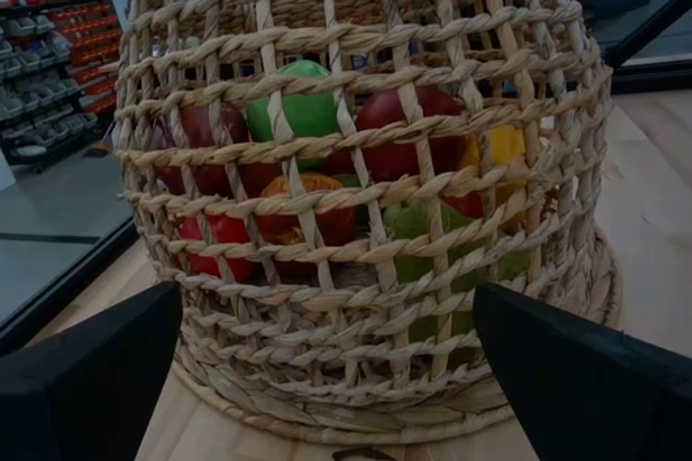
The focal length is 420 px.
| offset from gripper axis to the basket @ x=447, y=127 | Right: 4.9 centimetres, up: 3.7 centimetres |
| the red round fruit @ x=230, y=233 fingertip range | 10.7 centimetres |
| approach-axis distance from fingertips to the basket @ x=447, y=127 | 7.6 centimetres |
